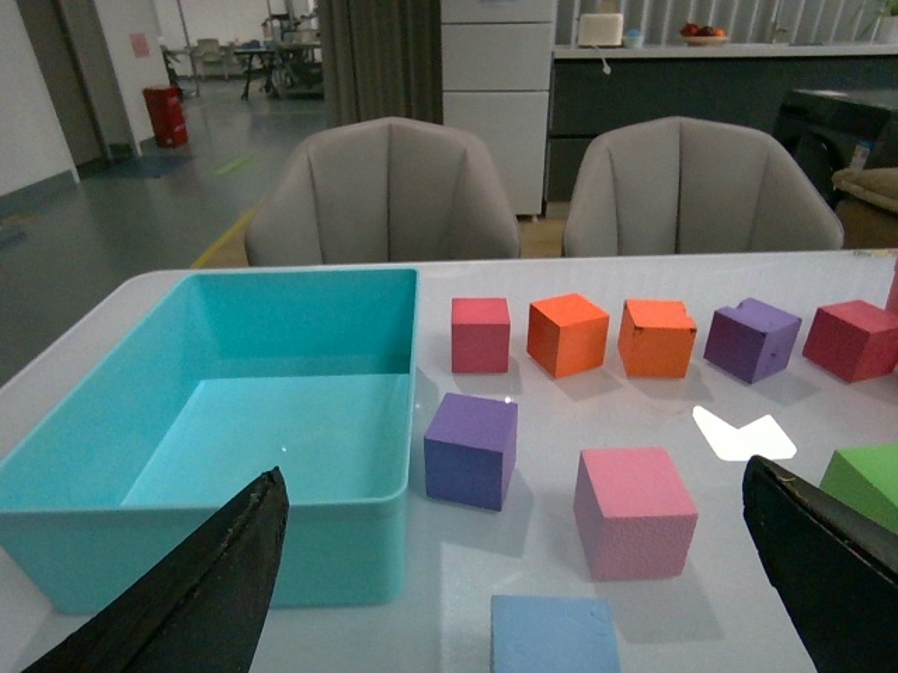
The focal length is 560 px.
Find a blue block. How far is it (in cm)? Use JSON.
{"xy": [543, 634], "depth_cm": 27.5}
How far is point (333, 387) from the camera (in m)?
0.571
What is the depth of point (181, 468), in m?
0.471
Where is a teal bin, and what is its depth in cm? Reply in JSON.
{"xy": [254, 372], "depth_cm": 59.7}
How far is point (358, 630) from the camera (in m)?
0.347
